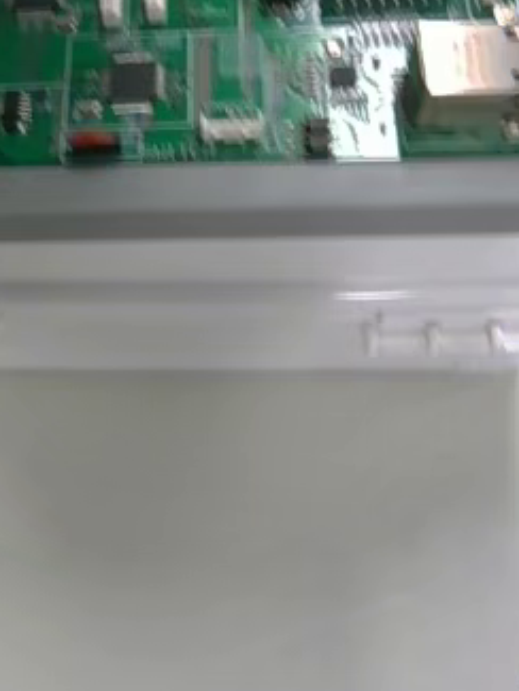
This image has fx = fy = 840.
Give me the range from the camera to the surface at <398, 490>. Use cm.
30.3 cm
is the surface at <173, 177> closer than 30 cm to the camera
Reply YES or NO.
YES
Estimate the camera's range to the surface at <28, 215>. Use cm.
15.8 cm
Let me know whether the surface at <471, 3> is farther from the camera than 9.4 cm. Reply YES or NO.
YES
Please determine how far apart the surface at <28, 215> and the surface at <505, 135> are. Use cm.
9.4 cm
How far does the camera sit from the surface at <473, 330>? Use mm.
219 mm
